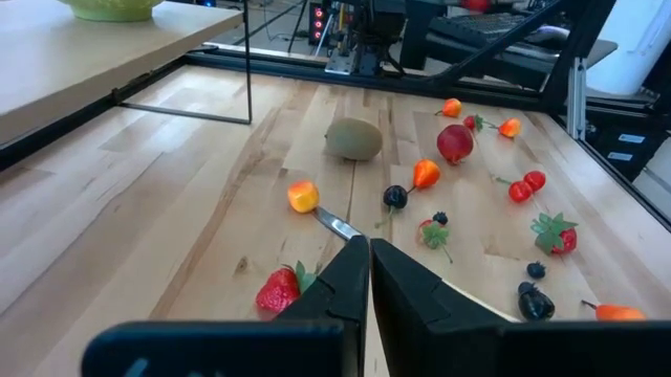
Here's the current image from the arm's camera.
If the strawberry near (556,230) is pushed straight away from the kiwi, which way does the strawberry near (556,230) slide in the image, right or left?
right
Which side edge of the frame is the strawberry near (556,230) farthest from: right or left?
left
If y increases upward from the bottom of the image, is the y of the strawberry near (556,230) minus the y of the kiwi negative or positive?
negative
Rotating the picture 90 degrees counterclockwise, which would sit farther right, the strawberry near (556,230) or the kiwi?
the strawberry
